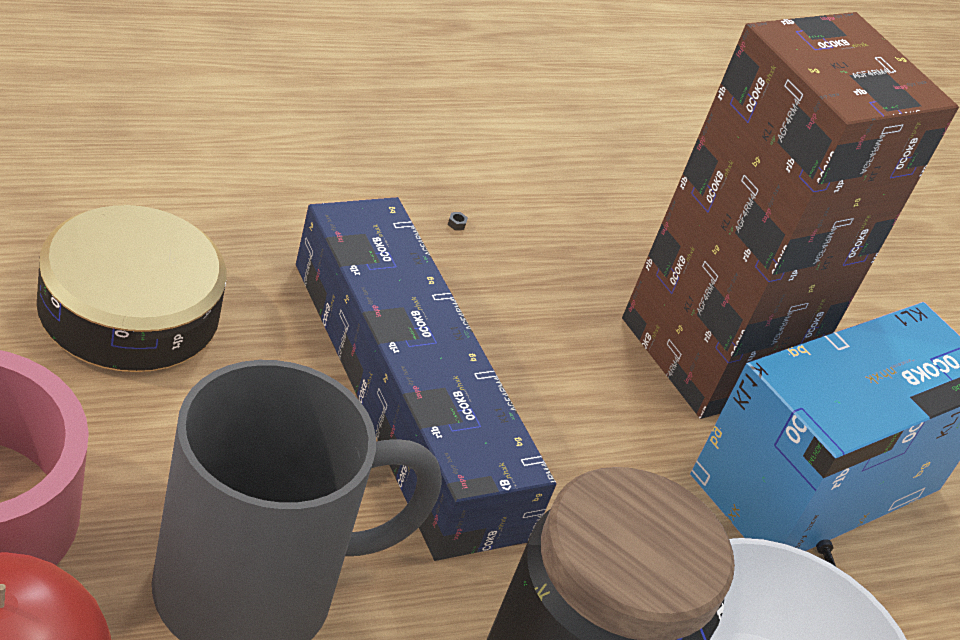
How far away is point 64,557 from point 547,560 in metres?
0.221

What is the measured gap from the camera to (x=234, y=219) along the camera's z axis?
792 mm

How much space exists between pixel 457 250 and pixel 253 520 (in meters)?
0.306

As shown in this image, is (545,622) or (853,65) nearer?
(545,622)

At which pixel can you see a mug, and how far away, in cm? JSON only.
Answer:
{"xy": [259, 545], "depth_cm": 55.0}

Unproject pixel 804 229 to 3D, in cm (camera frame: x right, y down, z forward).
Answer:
(14.7, -4.1, 68.7)

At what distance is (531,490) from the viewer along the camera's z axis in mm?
650

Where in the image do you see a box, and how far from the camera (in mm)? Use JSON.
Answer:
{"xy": [783, 199], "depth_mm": 686}

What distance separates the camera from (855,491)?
699 mm

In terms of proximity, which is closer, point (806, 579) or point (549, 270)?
point (806, 579)

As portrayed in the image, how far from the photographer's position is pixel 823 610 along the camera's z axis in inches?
26.30

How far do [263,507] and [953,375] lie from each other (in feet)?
1.152

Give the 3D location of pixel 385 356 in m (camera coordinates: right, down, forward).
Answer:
(-0.043, 0.016, 0.685)

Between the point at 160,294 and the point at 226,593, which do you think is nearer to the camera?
the point at 226,593

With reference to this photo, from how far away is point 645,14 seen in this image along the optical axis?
3.457 ft

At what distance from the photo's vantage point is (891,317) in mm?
735

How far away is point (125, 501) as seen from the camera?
2.111 feet

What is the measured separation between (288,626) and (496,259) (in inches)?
11.31

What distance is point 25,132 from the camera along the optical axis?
2.630 ft
